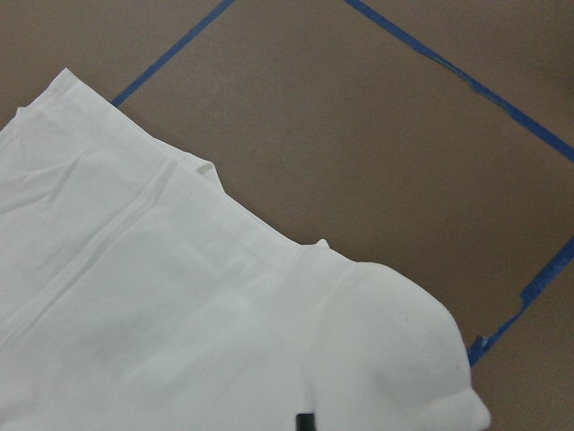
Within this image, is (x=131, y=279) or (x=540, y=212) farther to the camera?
(x=131, y=279)

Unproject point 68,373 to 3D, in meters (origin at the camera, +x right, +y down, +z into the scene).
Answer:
(-0.184, 0.133, 0.346)

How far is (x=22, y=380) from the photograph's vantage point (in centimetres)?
35.0

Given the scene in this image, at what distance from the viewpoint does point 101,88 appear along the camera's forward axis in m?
0.429

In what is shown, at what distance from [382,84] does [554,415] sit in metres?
0.291

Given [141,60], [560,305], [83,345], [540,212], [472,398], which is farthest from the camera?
[141,60]

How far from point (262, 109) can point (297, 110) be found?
33mm

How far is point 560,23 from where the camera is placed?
366mm

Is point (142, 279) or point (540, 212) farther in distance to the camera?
point (142, 279)

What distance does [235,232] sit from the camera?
35.9cm

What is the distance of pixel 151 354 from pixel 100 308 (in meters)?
0.063

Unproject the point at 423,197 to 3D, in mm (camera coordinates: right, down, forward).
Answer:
(112, -13, 344)

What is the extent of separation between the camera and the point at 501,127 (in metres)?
0.350

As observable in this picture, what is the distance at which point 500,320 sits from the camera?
30.8cm

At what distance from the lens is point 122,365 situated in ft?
1.116

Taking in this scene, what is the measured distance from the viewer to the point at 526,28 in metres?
0.371

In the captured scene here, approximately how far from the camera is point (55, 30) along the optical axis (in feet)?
1.521

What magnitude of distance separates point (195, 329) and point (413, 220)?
0.200 meters

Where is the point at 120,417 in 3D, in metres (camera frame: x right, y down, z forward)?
(-0.133, 0.161, 0.329)

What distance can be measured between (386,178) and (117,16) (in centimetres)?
34.4

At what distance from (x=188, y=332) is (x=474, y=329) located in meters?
0.223

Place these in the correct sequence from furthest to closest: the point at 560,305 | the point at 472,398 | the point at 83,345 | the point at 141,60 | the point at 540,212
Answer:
the point at 141,60 > the point at 83,345 > the point at 540,212 > the point at 560,305 > the point at 472,398

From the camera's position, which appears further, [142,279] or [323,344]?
[142,279]
